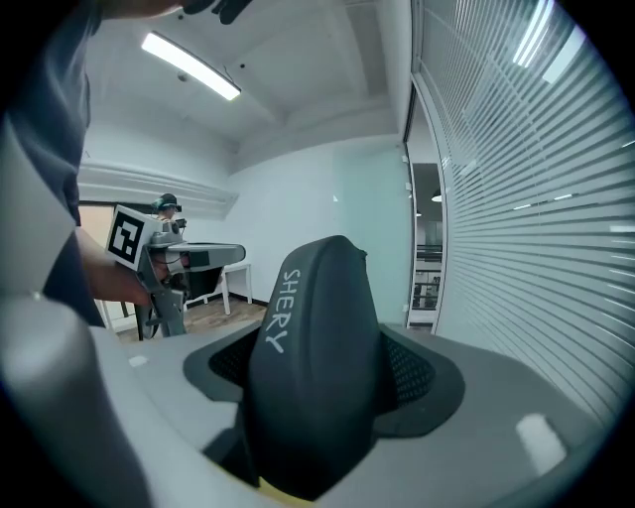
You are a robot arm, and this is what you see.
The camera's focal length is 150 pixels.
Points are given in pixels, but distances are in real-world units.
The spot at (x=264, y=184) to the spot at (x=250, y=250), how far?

The real-world distance between the spot at (x=264, y=184) and the spot at (x=250, y=250) is approximately 1.17 metres.

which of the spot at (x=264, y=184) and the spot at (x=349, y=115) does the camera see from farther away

Of the two, the spot at (x=264, y=184) and the spot at (x=349, y=115), the farther is the spot at (x=264, y=184).

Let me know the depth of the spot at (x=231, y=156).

The distance between the camera and the spot at (x=231, y=156) comes out to 2.63 metres.

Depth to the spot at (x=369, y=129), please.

The spot at (x=369, y=129) is at a depth of 1.58 metres.

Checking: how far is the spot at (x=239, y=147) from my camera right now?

The camera sees the spot at (x=239, y=147) at a depth of 2.55 metres.

